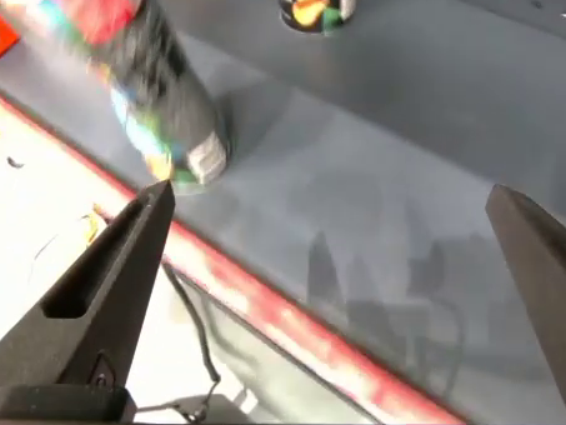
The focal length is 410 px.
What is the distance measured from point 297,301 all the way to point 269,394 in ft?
0.20

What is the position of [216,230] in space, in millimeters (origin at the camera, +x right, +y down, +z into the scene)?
(-50, 14, 317)

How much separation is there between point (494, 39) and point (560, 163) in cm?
13.5

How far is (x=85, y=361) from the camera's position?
76 millimetres

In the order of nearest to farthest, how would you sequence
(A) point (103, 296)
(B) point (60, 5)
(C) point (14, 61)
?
(A) point (103, 296), (B) point (60, 5), (C) point (14, 61)

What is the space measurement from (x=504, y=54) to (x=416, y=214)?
0.587ft

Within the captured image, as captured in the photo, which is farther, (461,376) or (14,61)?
(14,61)

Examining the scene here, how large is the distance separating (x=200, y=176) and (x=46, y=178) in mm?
138

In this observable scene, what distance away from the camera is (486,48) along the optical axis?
0.36m

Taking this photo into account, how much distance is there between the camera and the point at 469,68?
350 millimetres

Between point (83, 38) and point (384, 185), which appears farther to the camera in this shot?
point (384, 185)

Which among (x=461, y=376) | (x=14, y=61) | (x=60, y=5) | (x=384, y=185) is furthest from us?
(x=14, y=61)

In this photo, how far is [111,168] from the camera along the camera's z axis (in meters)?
0.35

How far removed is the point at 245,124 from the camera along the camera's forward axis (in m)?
0.36

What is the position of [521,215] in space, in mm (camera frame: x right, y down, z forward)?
(61, 1, 102)

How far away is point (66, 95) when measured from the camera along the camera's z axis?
398 millimetres

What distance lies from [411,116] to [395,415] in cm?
22.5

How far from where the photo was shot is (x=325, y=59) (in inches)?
14.84

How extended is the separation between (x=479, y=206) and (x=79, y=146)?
1.087 ft

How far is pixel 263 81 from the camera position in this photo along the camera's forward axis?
37.7 cm

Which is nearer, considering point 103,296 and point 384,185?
point 103,296

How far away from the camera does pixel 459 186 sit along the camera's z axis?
0.991 ft

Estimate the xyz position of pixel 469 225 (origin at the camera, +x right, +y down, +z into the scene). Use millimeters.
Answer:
(133, 9, 287)
